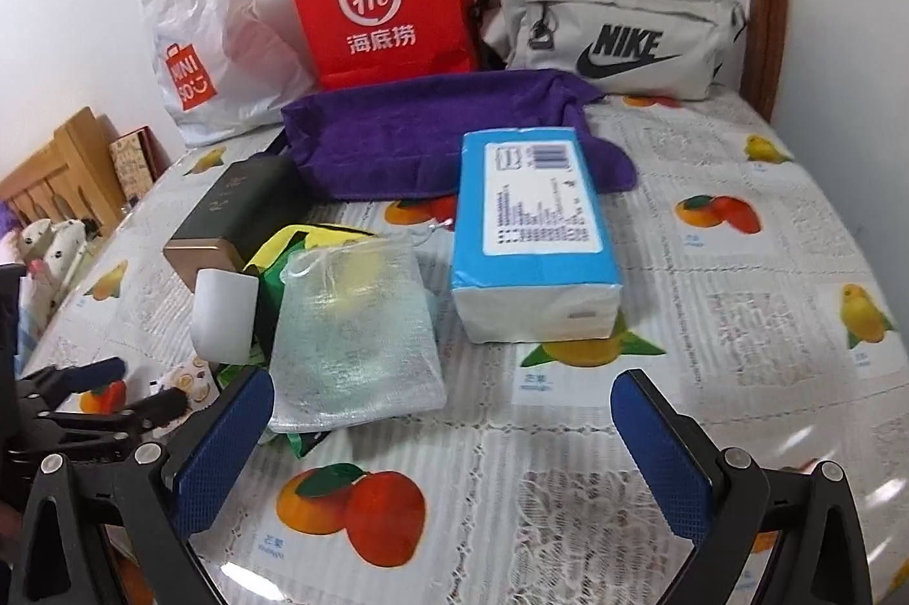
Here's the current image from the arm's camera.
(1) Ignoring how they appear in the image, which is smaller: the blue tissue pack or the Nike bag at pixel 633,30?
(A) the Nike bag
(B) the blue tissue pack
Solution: B
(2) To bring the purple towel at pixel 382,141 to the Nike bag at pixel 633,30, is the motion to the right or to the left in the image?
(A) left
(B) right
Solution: B
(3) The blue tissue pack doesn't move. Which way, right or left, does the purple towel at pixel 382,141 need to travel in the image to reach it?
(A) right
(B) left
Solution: A
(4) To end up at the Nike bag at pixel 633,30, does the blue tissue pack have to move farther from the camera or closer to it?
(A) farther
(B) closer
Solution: A
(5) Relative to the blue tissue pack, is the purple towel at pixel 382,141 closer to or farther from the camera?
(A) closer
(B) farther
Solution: B
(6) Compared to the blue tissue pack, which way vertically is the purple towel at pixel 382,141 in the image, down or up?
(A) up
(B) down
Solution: A
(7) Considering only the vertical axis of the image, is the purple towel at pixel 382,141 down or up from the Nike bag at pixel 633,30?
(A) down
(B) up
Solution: A
